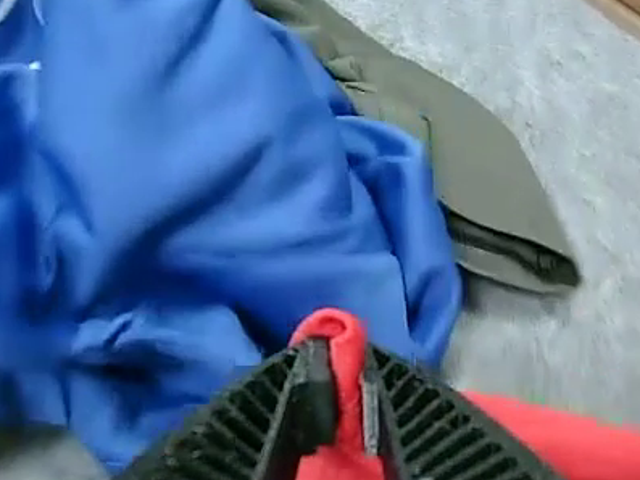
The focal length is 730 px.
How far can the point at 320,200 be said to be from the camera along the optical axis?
208mm

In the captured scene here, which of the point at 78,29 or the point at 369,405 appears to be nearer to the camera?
the point at 369,405

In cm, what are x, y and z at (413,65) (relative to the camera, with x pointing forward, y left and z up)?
(27.7, -3.6, 6.7)

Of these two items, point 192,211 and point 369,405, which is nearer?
point 369,405

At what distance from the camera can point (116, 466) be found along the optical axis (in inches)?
8.33

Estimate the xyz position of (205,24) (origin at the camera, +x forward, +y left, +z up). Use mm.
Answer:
(201, 31, 58)

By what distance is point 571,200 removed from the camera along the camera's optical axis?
0.287 meters

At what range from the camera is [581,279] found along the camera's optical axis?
0.273 metres

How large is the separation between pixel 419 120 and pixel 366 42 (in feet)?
0.130

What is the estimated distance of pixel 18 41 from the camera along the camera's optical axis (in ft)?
0.704

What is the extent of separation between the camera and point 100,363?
20.8cm

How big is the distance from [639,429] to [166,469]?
211 mm

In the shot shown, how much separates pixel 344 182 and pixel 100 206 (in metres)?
0.067

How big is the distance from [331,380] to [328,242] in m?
0.088

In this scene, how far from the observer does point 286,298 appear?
20.7cm

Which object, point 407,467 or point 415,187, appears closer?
point 407,467

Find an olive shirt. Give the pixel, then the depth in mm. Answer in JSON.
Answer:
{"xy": [469, 171], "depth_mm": 263}

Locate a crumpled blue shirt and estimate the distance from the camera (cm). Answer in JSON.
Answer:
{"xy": [116, 186], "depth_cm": 19.1}

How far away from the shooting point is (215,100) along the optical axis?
0.198m
